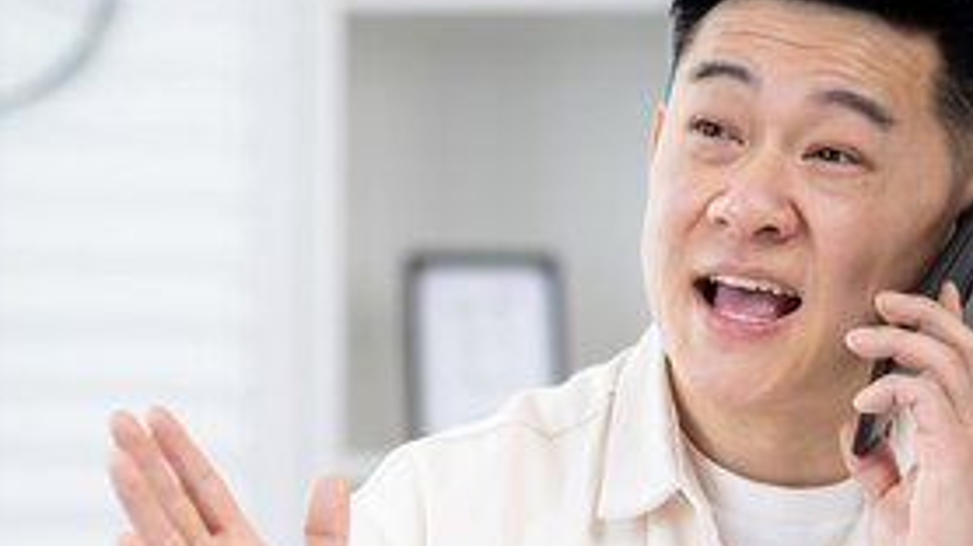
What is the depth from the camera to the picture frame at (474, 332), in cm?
391.2
